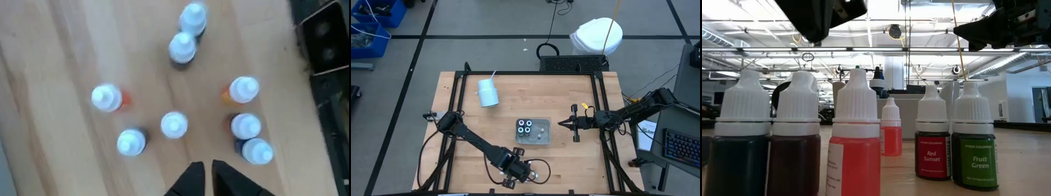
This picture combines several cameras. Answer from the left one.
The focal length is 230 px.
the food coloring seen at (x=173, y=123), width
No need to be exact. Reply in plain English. Around 0.02 meters across.
